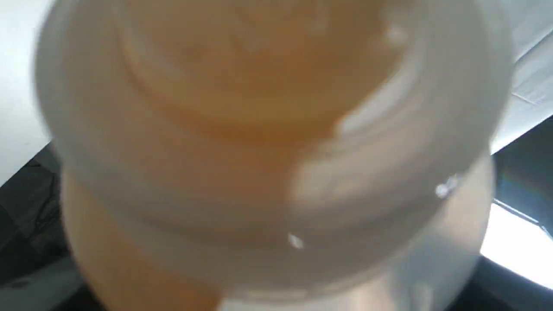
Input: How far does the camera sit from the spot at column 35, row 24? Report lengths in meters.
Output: 0.331 m
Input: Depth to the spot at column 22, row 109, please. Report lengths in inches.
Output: 14.7 in
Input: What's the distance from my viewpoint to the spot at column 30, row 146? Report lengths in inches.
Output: 16.5 in
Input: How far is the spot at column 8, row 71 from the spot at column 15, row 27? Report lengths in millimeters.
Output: 41 mm
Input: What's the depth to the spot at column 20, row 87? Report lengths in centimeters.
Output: 35.6 cm
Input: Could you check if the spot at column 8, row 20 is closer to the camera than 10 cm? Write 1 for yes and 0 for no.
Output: 0
